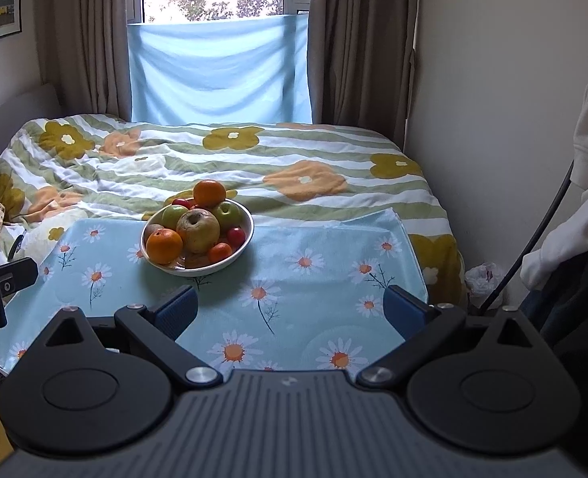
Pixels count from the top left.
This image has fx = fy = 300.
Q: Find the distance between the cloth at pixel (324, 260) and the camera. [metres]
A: About 0.482m.
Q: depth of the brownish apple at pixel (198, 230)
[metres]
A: About 0.434m.
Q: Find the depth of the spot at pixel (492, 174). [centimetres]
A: About 79.4cm.
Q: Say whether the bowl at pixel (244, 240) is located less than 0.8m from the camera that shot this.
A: Yes.
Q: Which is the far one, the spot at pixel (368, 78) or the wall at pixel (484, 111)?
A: The spot at pixel (368, 78).
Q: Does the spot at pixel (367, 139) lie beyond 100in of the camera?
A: No.
